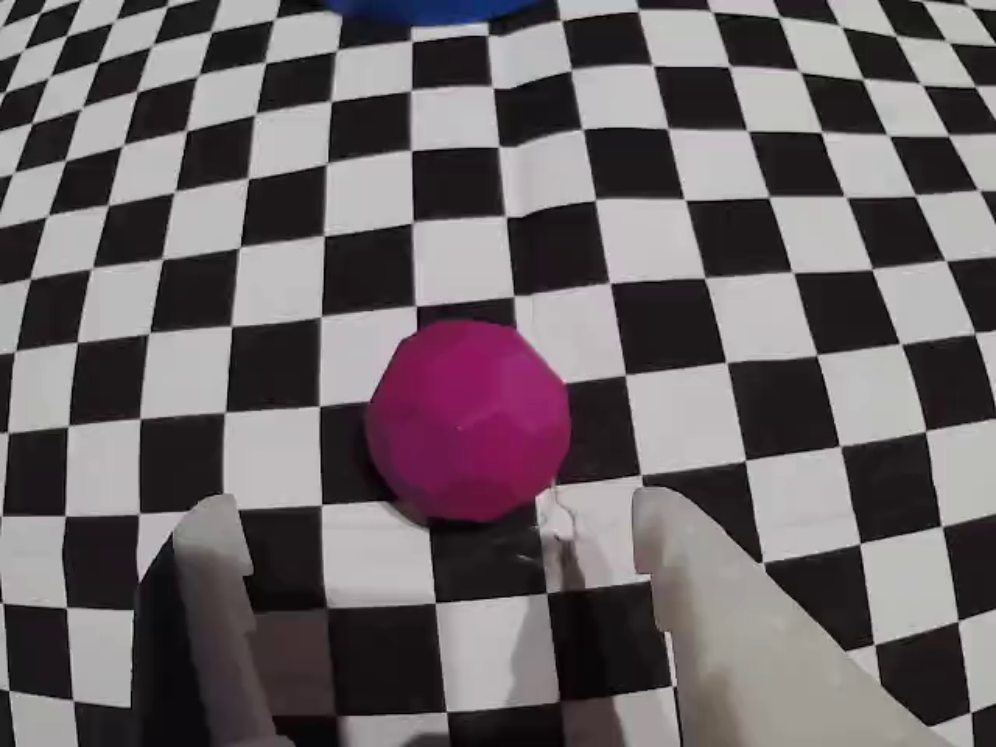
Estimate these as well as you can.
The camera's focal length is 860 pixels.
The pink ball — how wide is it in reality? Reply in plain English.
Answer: Close to 34 mm.
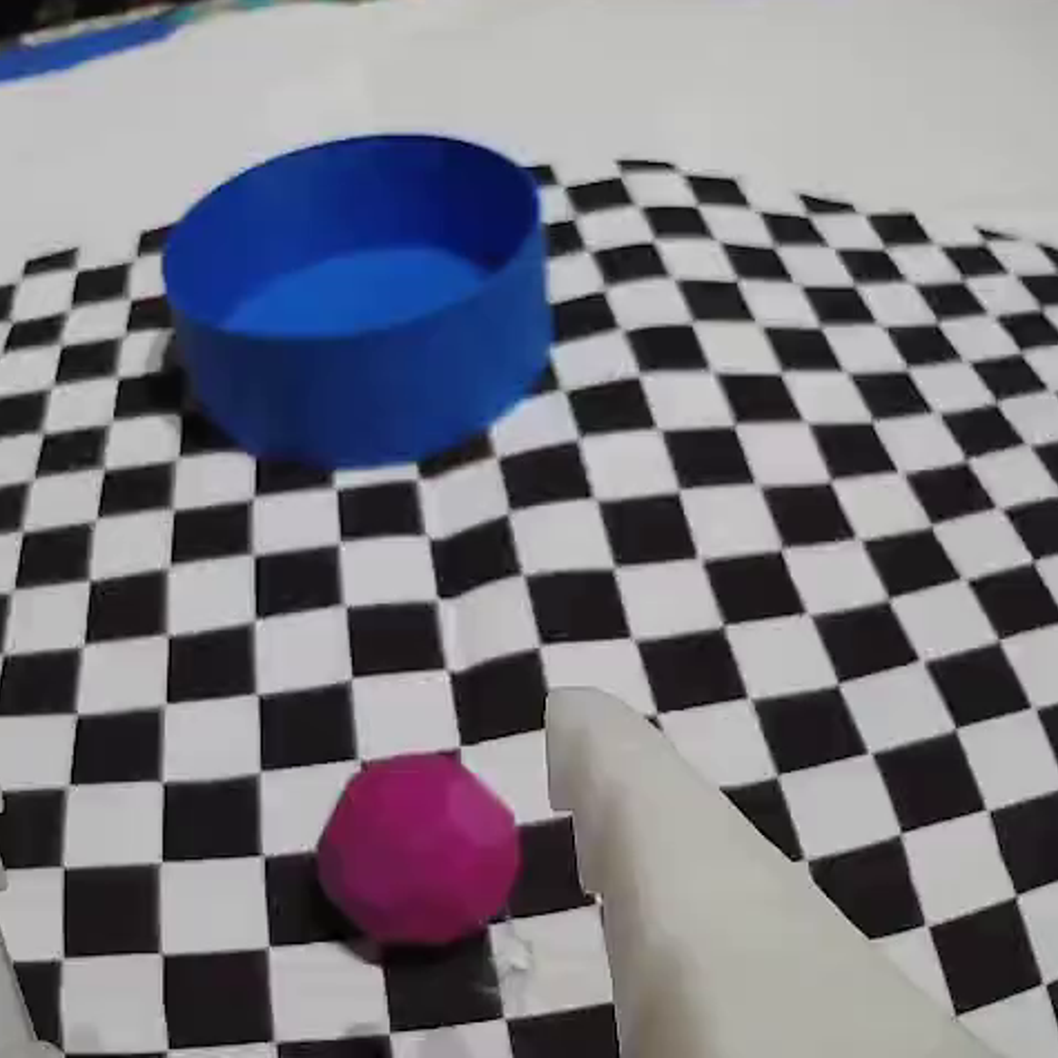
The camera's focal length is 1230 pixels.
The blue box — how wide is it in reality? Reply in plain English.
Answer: Close to 91 mm.
